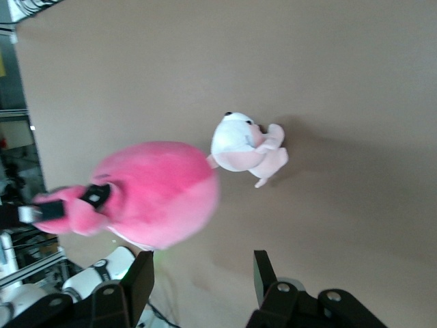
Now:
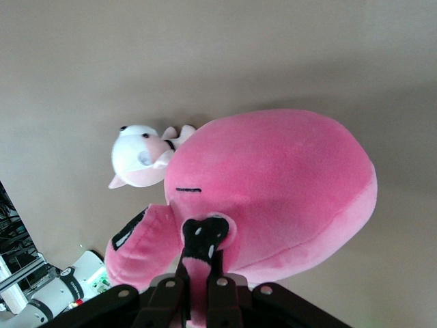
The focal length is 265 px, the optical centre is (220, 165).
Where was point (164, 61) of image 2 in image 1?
[264, 64]
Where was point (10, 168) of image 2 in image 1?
[58, 156]
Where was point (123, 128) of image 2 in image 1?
[229, 113]
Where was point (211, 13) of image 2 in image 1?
[324, 25]
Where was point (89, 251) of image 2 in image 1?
[122, 247]
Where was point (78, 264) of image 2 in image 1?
[111, 257]
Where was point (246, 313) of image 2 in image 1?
on the gripper
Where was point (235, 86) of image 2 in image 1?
[334, 91]
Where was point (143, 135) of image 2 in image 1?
[247, 121]
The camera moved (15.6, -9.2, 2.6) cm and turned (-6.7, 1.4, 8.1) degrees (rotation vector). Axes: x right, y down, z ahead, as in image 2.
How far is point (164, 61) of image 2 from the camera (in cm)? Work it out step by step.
Same point in image 1: (264, 64)
Lens distortion: small
Without the rotation = (264, 64) rotated by (6.7, -1.4, -8.1) degrees = (242, 22)
Shift in x = 242 - 164 = 78 px
Pixels from centre = 242 - 220 = 22 px
Depth = (focal length × move right - pixels from centre × move ahead) / shift = (265 × 15.6 - 22 × 2.6) / 78 = (4134 - 57.2) / 78 = 4076.8 / 78 = 52.3 cm
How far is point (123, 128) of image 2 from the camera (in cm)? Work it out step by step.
Same point in image 1: (229, 113)
Lens distortion: small
Without the rotation = (229, 113) rotated by (6.7, -1.4, -8.1) degrees = (213, 80)
Shift in x = 213 - 123 = 90 px
Pixels from centre = 213 - 220 = -7 px
Depth = (focal length × move right - pixels from centre × move ahead) / shift = (265 × 15.6 - (-7) × 2.6) / 90 = (4134 - (-18.2)) / 90 = 4152.2 / 90 = 46.1 cm
